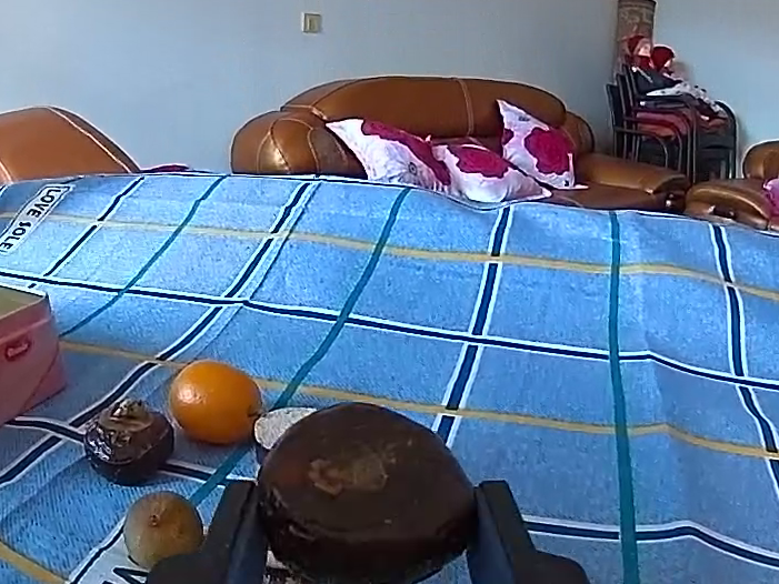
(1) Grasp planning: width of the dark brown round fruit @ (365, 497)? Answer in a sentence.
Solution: To grasp the dark brown round fruit @ (365, 497), the gripper must open about 0.035m.
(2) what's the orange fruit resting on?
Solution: a blue checked cloth
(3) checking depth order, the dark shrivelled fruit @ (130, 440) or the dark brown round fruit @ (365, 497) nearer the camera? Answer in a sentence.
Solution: Comparing how far the dark shrivelled fruit @ (130, 440) and the dark brown round fruit @ (365, 497) are from the camera, the nearer is the dark brown round fruit.
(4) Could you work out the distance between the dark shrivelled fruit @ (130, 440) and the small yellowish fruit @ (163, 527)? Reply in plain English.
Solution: Straight-line distance, the dark shrivelled fruit @ (130, 440) to the small yellowish fruit @ (163, 527): 0.062m.
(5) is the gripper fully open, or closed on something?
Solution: closed on something
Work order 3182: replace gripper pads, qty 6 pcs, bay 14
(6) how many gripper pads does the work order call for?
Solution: It calls for 6 pcs.
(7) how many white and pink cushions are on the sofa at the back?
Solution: There are three cushions on the sofa.
